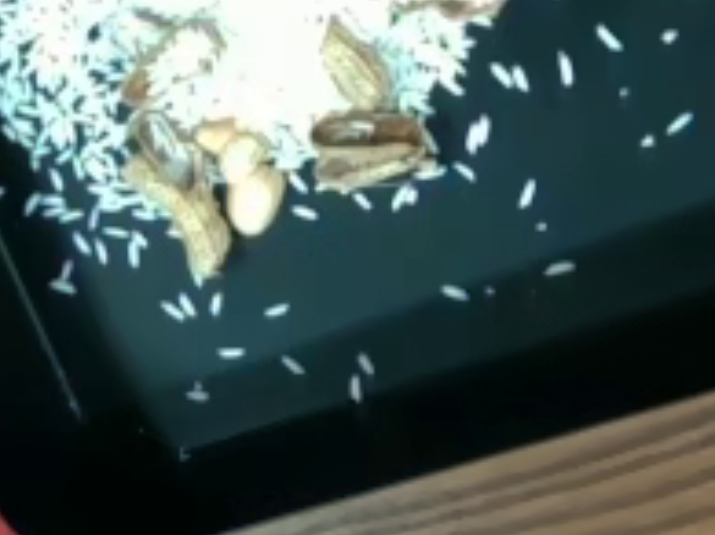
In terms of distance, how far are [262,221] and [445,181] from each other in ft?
0.143

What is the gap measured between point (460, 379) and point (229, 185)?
71 millimetres

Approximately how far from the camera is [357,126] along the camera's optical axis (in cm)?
27.2

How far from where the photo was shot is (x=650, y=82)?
0.869 ft

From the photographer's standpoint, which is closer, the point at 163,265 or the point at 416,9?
the point at 416,9

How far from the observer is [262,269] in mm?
289

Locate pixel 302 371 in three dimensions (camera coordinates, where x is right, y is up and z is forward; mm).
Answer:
(-14, -26, 294)

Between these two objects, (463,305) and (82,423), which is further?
(82,423)

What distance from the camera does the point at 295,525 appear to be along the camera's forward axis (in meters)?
0.308

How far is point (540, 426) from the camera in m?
0.255

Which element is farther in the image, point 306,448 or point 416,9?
point 306,448

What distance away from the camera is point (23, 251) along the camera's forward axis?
0.297 metres

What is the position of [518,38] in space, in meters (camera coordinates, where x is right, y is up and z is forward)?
(0.034, 0.049, 0.266)

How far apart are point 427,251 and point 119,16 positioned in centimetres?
9.0

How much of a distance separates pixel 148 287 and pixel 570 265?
3.99 inches

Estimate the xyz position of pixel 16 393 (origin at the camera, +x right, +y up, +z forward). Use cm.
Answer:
(-8.6, -3.2, 29.2)

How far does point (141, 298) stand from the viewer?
11.64 inches

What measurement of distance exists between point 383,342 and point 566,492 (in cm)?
5.8

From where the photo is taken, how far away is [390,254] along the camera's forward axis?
28.3 centimetres

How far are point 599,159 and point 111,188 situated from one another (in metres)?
0.114

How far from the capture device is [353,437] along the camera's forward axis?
0.289 metres
